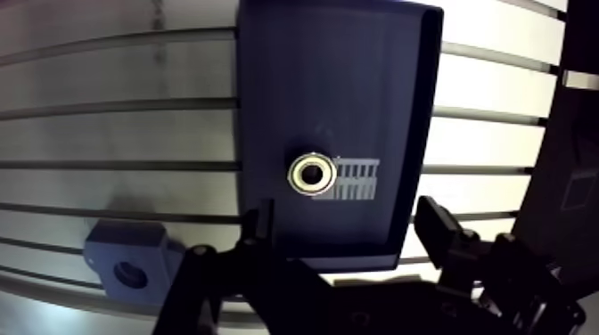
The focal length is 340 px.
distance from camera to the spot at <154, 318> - 33.1 centimeters
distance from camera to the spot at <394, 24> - 20.7 centimeters
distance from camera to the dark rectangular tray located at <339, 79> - 22.5 centimeters
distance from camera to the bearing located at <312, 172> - 25.3 centimeters
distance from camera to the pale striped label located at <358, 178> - 25.9 centimeters
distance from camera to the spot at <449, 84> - 23.1 centimeters
